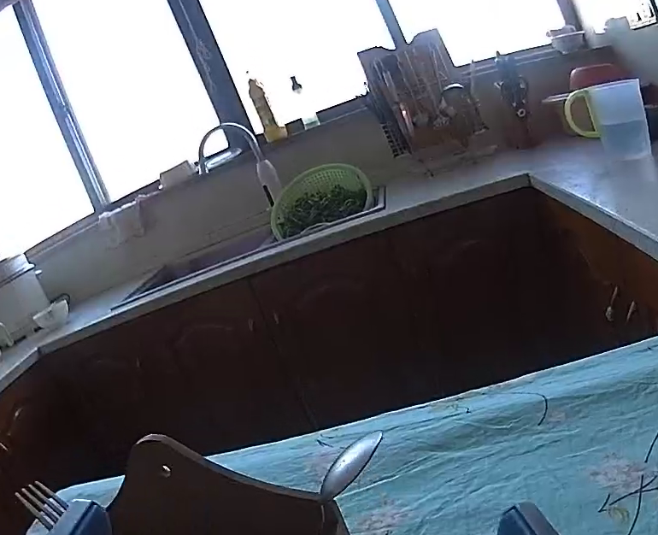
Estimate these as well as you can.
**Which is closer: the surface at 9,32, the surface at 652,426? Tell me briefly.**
That would be the surface at 652,426.

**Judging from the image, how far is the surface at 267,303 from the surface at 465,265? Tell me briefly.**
That's roughly 0.46 m.

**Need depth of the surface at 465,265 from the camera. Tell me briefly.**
Around 1.14 m.

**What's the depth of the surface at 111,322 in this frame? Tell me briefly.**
Estimated at 1.30 m.

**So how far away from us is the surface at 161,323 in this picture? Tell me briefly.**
Estimated at 1.29 m.

